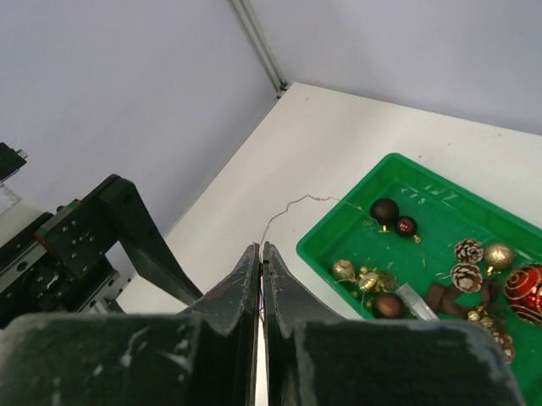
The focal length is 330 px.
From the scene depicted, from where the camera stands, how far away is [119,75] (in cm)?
65.1

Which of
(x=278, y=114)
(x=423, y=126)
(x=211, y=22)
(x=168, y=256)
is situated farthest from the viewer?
(x=278, y=114)

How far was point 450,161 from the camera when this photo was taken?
59.1 cm

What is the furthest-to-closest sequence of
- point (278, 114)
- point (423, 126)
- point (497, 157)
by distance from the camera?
point (278, 114) → point (423, 126) → point (497, 157)

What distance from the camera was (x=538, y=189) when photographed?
508mm

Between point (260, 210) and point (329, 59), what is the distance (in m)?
0.370

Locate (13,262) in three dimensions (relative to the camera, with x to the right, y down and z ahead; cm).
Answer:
(-14.4, 3.2, 18.3)

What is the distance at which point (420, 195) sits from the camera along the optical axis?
0.577 meters

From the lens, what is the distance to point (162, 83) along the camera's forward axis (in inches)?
28.15

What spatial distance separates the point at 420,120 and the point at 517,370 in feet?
1.486

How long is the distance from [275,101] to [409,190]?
0.488 meters

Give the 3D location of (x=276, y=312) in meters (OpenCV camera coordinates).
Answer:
(0.001, 0.025, 0.076)

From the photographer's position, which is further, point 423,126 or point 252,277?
point 423,126

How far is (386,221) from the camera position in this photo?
550 mm

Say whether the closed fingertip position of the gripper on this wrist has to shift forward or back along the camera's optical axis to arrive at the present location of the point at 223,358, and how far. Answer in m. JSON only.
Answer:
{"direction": "back", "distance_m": 0.105}

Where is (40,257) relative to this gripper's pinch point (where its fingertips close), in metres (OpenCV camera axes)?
(-0.133, 0.011, 0.046)

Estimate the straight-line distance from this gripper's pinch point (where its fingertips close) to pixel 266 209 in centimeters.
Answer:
55.8

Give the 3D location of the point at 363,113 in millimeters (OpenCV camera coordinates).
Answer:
(205, -203, 730)

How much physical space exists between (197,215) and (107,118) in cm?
27.8

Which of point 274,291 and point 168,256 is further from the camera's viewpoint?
point 168,256

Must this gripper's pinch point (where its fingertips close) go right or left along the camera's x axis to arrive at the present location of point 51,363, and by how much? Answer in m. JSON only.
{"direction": "left", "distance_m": 0.017}

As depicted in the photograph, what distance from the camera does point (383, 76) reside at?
2.216 ft

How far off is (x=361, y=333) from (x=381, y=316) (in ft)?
1.596

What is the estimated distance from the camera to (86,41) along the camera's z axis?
59.1 centimetres

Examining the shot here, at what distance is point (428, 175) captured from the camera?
527 mm

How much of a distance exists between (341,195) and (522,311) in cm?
33.5

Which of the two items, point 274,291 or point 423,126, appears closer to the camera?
point 274,291
